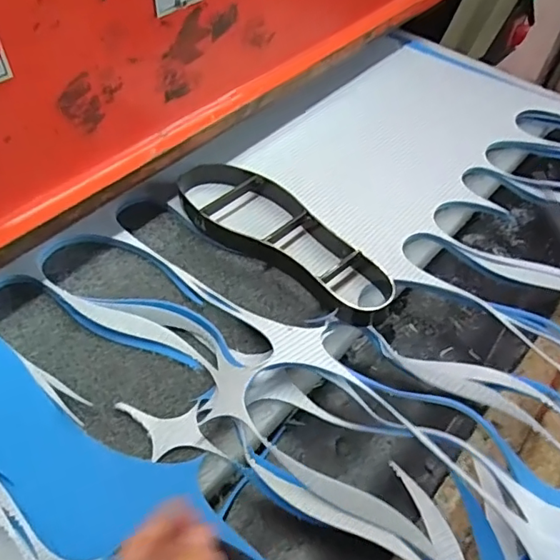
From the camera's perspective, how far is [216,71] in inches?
22.91

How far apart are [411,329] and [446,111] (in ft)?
1.364

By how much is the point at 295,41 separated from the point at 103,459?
1.742ft

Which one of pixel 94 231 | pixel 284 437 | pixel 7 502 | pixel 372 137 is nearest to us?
pixel 7 502

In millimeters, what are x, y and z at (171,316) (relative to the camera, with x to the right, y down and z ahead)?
(-107, 36, 510)

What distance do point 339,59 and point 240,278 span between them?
1.256 ft

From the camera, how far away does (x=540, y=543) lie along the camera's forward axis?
1.220 ft

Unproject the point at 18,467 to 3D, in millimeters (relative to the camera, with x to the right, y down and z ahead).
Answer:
(-206, 148, 410)

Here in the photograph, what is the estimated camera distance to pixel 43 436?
0.430m

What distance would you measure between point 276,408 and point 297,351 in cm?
5.6

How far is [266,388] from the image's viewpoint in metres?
0.488

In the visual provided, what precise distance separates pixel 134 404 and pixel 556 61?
189.6cm

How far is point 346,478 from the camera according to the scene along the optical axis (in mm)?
470

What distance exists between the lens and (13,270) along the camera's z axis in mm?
533

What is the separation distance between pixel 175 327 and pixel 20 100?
238 mm

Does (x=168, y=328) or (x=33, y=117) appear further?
(x=168, y=328)

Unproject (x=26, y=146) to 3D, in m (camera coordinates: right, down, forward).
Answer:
(-0.219, -0.116, 0.450)

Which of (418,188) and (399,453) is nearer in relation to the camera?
(399,453)

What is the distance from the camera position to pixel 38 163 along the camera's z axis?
0.468m

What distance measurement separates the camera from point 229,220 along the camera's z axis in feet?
2.043

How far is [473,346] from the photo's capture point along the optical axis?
561 mm

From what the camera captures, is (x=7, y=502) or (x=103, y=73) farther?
(x=103, y=73)

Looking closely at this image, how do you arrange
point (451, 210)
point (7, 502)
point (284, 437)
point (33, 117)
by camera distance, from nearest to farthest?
point (7, 502), point (33, 117), point (284, 437), point (451, 210)
